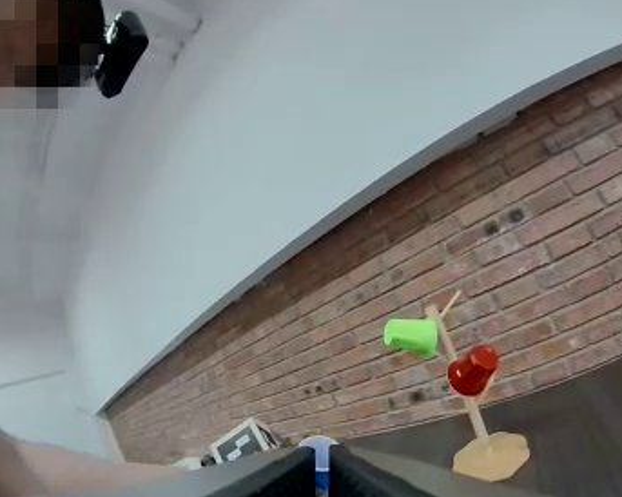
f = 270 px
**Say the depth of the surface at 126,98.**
177.4 centimeters

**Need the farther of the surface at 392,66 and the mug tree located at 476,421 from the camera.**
The surface at 392,66

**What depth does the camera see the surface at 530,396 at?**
51.7 centimeters

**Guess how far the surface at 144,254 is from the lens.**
144.8 centimeters

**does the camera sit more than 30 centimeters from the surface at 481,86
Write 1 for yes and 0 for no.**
1

